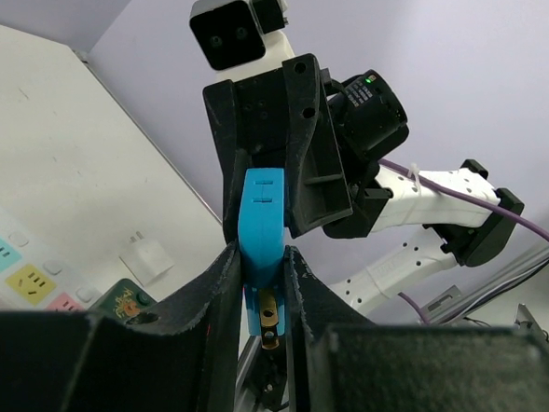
1. How far off is the brass pin at column 269, row 310 from whoever took this picture? Tell me briefly.
Estimated at 14.5 centimeters.
2. Please report the distance between the lens and point column 302, row 239. Tell me briefly.
I'd estimate 87.1 centimeters.
3. Depth estimate for point column 53, row 170, please. Tell me briefly.
It's 51.0 centimeters away.
